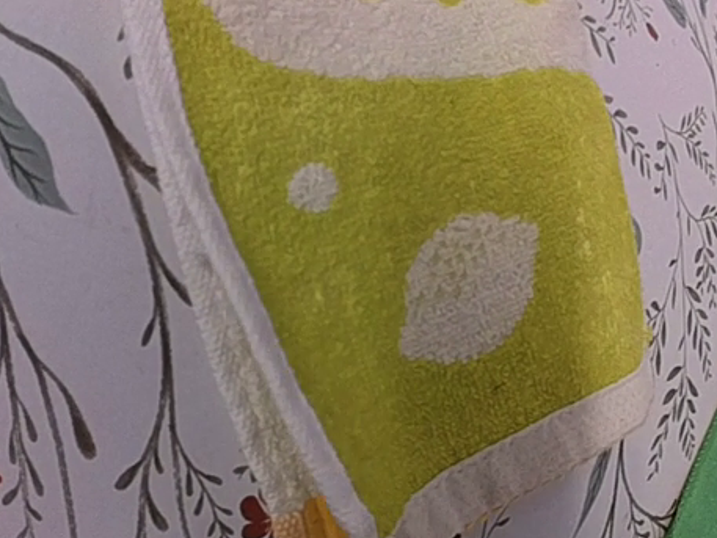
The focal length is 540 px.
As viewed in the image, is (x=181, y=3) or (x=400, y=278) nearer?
(x=181, y=3)

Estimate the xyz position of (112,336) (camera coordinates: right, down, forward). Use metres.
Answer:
(-0.044, 0.012, 0.089)

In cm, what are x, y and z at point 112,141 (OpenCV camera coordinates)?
(-4.5, -2.3, 8.8)

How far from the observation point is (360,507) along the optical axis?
0.334ft

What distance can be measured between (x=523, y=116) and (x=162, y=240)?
0.277 ft

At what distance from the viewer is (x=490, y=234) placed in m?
0.116

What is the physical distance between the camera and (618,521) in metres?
0.162

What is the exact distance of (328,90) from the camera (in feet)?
0.332

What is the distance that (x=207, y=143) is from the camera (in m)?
0.092

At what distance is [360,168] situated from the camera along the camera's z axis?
0.342 ft

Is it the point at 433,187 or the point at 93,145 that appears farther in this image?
the point at 433,187

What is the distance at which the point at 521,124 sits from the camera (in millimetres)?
119

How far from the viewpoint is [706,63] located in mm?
198

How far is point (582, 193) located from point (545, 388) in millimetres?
49

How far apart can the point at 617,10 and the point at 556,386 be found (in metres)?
0.137

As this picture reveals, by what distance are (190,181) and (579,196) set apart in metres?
0.091

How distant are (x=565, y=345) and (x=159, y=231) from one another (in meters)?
0.096

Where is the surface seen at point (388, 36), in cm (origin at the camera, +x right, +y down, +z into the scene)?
(0.6, -5.0, 10.8)

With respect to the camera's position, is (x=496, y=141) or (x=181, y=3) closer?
(x=181, y=3)

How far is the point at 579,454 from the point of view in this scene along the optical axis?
0.132 metres
